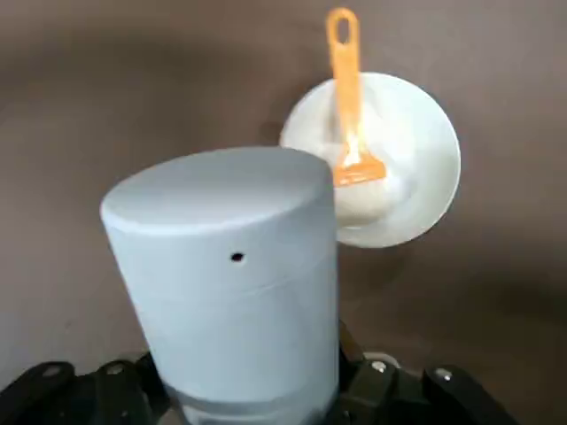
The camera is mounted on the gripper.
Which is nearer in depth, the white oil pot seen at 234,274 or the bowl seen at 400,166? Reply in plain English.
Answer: Should be the white oil pot.
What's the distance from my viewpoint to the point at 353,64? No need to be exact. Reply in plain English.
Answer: About 0.22 m.
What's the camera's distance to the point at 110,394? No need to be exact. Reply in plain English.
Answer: Estimated at 0.09 m.
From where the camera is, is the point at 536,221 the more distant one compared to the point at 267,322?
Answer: yes
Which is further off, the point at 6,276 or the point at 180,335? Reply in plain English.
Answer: My answer is the point at 6,276.
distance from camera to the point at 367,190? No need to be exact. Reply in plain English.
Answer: 0.24 m, roughly.
